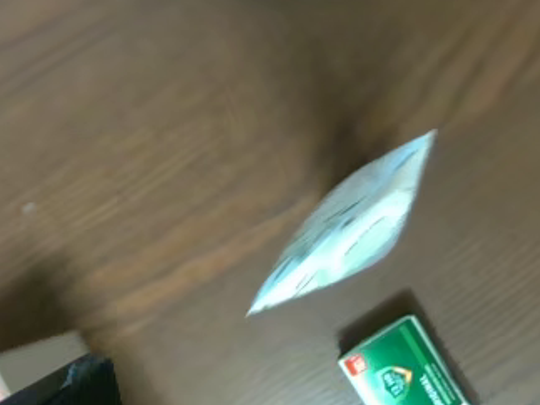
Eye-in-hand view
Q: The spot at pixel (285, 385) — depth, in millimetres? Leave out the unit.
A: 368
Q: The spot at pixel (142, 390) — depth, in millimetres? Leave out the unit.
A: 386
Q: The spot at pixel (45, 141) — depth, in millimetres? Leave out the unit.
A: 412
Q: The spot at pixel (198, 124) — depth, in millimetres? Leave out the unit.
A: 391
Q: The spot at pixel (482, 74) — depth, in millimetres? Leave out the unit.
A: 355
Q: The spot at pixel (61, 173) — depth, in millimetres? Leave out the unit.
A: 408
